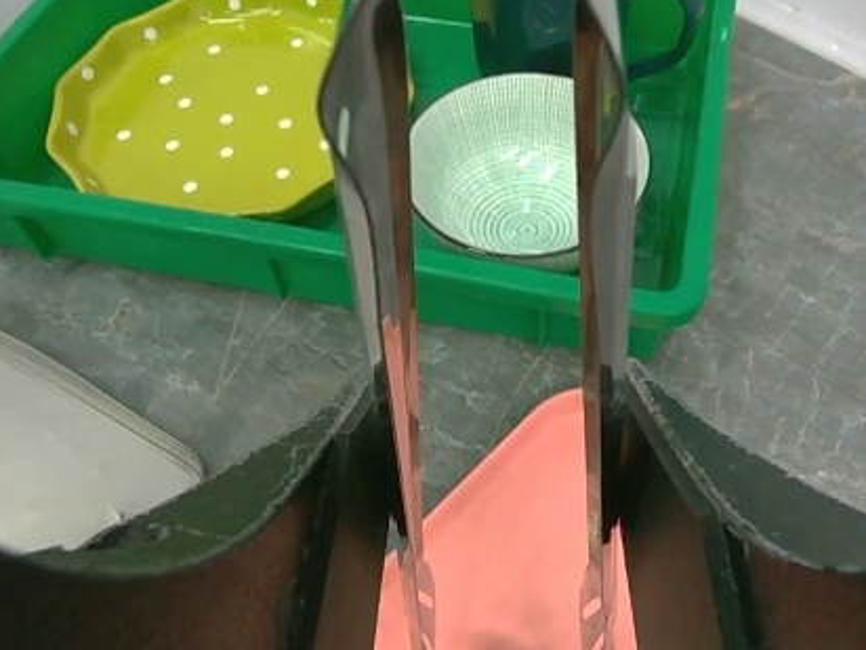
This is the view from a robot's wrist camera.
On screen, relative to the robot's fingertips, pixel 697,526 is lower.
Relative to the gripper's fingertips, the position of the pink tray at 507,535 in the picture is lower.
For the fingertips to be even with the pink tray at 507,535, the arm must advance 1.8 in.
